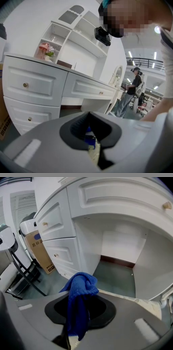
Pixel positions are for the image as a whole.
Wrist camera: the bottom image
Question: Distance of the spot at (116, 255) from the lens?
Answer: around 75.6 cm

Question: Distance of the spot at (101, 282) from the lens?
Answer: around 61.5 cm

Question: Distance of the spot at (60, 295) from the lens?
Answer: around 7.0 cm

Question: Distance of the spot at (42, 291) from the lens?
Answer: around 49.0 cm

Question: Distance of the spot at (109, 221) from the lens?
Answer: around 50.9 cm

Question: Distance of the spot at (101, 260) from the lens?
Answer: around 91.8 cm

